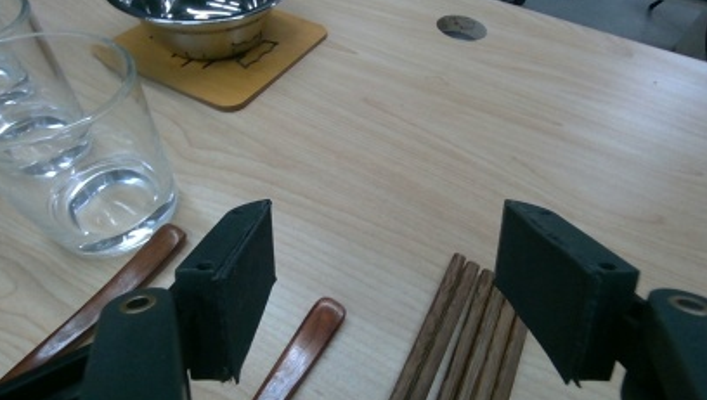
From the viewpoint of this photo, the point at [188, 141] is 9.7 inches away.
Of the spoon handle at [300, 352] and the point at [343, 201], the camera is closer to the spoon handle at [300, 352].
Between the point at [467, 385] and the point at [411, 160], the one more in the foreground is the point at [467, 385].
